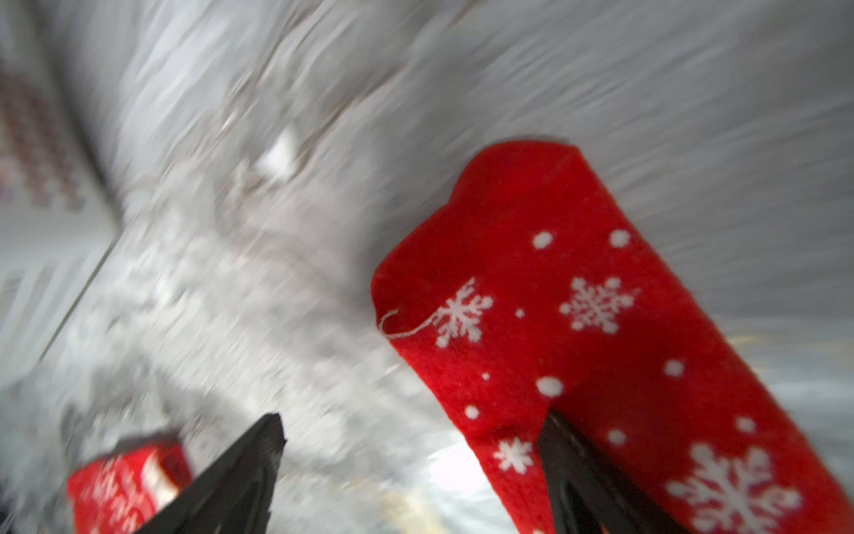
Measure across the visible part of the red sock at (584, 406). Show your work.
Actual size ≈ 7.4 cm
Edge pixels: (490, 481), (704, 313)
Apparent size = √((704 - 490)² + (481 - 313)²) = 272 px
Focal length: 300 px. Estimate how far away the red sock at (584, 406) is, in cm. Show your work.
Depth = focal length × actual size / apparent size = 300 × 7.4 / 272 = 8.2 cm
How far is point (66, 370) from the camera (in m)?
0.242
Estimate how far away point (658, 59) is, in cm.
6.8
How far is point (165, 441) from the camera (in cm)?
19.1
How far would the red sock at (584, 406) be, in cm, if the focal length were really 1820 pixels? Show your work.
Depth = focal length × actual size / apparent size = 1820 × 7.4 / 272 = 49.5 cm
